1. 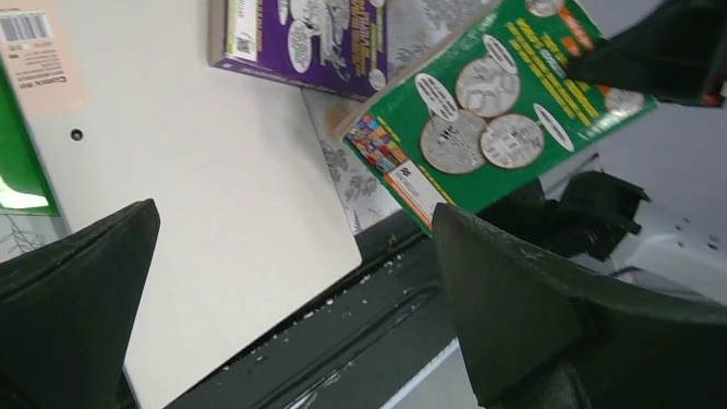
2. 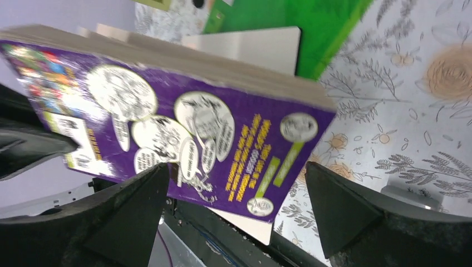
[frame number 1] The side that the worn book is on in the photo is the right.
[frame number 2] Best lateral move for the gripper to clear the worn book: right.
